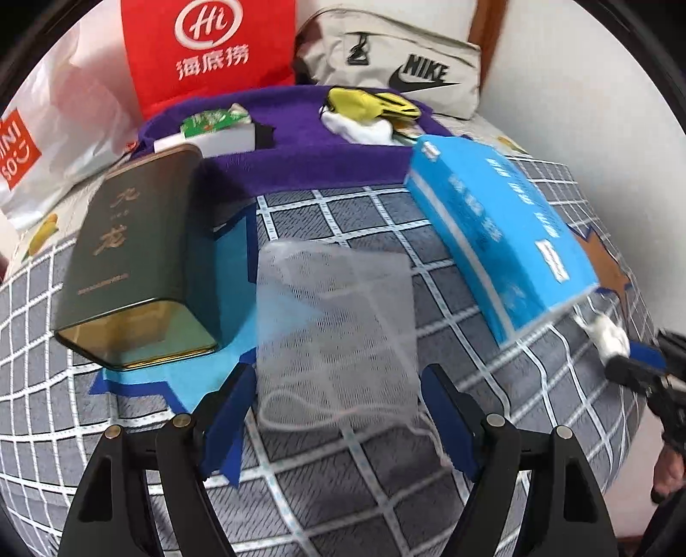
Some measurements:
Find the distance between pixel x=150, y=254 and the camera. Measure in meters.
~0.085 meters
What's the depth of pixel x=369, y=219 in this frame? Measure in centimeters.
~18.9 centimeters
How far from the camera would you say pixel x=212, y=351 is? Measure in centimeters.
~12.8 centimeters
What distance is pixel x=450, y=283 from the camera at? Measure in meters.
~0.167 meters
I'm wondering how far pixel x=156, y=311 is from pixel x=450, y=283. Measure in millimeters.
~168 millimeters
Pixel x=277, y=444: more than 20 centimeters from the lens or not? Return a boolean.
false
